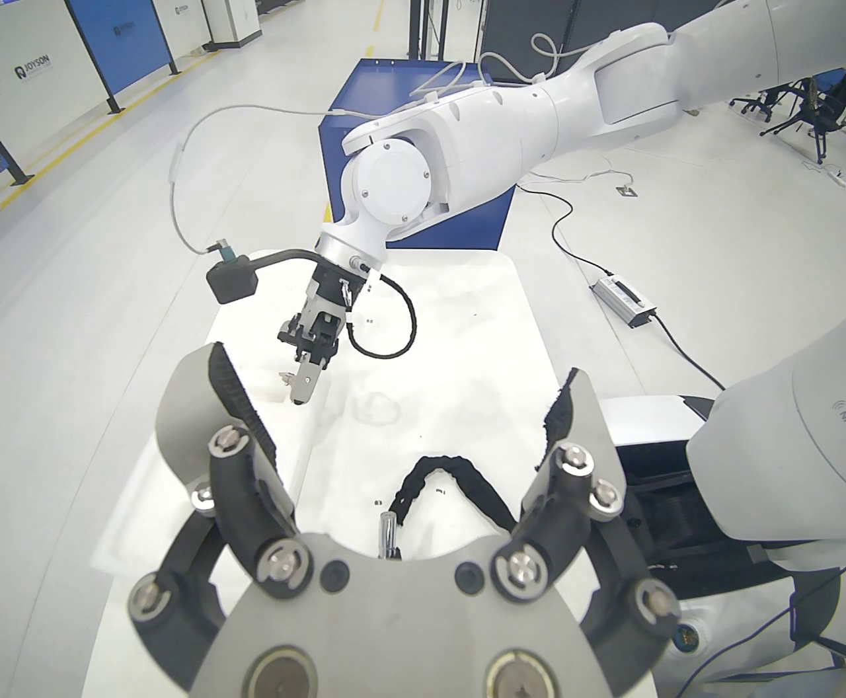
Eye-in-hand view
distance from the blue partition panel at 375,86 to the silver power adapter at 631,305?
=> They're about 53.9 inches apart.
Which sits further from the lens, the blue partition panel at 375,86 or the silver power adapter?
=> The silver power adapter is deeper.
